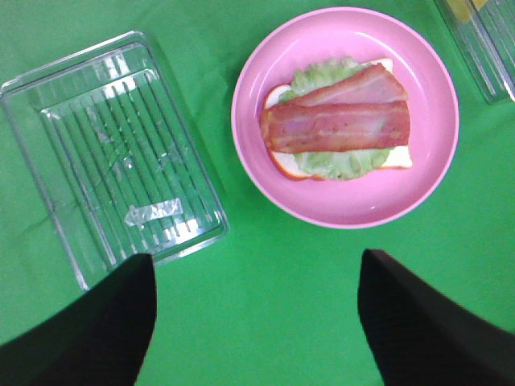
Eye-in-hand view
> If we only count the gripper's forward direction, how far is the bacon near (344, 126) from the fingertips?
The bacon near (344, 126) is 25.4 centimeters ahead.
> How deep is the plate near (376, 199) relative to the fingertips, in the gripper's pointing direction?
24.9 centimeters.
> State the lateral offset of the bacon near (344, 126) with respect to the gripper tips.
From here, 8.4 centimeters to the right.
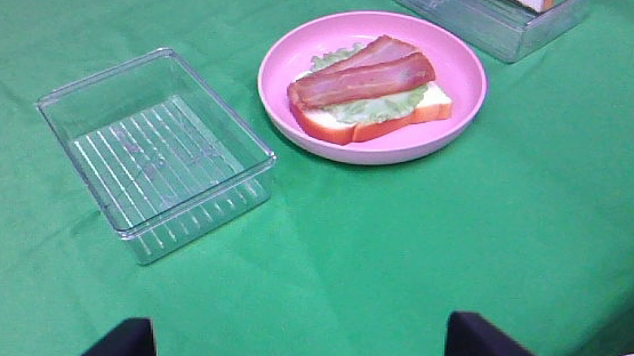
> If we only count the gripper's forward direction, how far is the sandwich near (359, 94) from the fingertips?
The sandwich near (359, 94) is 41.2 centimeters ahead.
> How deep is the bacon near (407, 72) relative to the fingertips, in the gripper's pointing direction?
42.9 centimeters.
> State the lateral offset of the bacon near (407, 72) with respect to the gripper tips.
From here, 10.8 centimeters to the right.
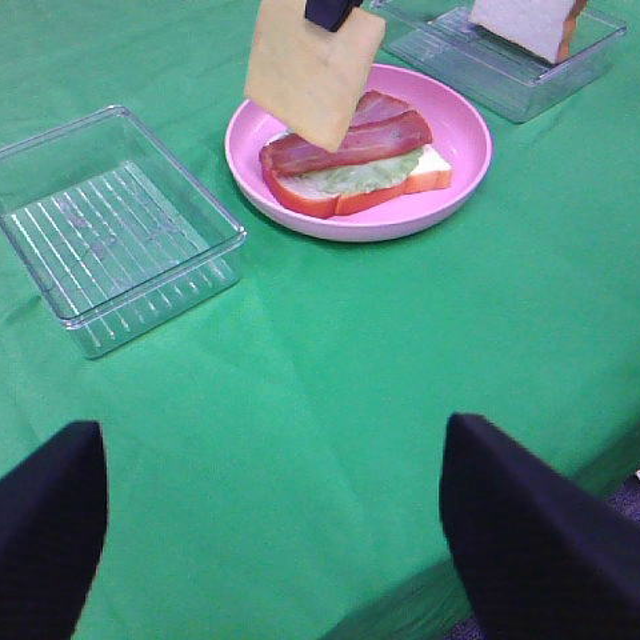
> If we only count the gripper's forward direction, how far is the sandwich near (384, 160) from the fingertips?
The sandwich near (384, 160) is 41.1 centimeters ahead.
> How deep is the bacon near (399, 134) relative to the fingertips, in the gripper's pointing direction?
42.9 centimeters.
> State the lateral offset of the sandwich near (384, 160) with respect to the gripper tips.
From here, 9.4 centimeters to the right.
